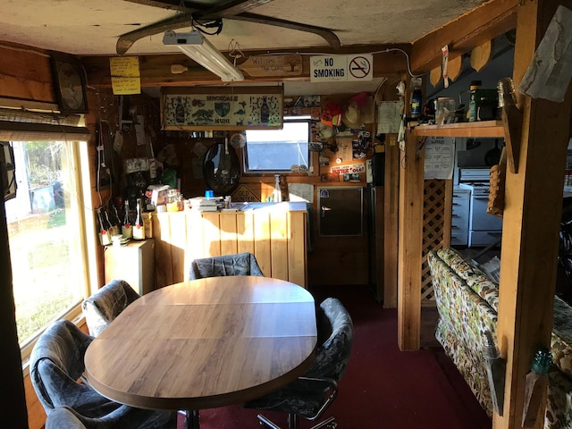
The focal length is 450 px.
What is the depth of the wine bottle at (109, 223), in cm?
363.7
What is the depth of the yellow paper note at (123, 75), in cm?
326.2
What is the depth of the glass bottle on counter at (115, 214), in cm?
372.1
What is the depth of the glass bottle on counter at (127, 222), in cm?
376.3
